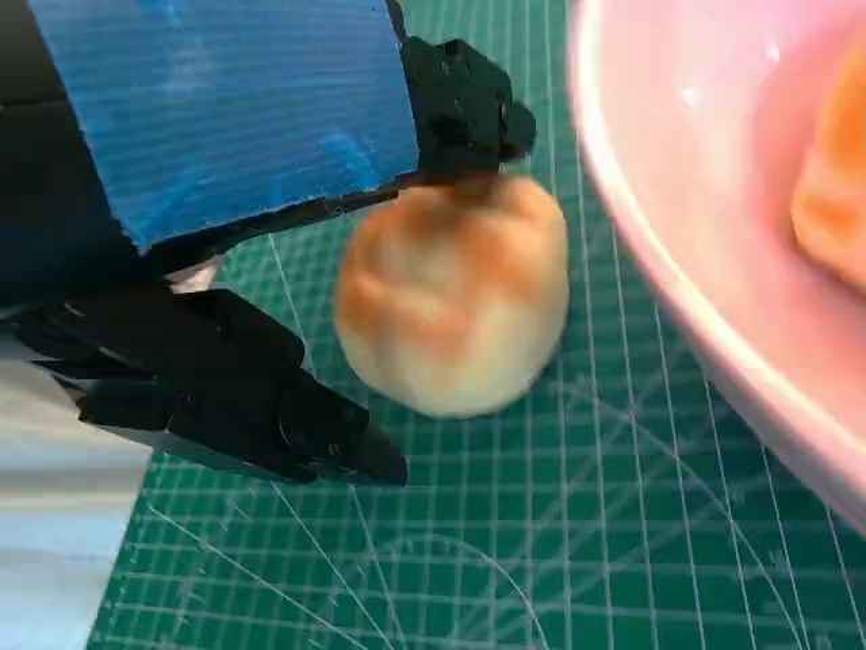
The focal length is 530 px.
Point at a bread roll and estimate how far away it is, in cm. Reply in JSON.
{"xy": [452, 305], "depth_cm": 13.7}
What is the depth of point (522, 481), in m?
0.148
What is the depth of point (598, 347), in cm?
15.9
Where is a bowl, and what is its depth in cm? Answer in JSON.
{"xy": [696, 95], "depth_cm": 11.5}
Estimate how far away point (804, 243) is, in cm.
11.6
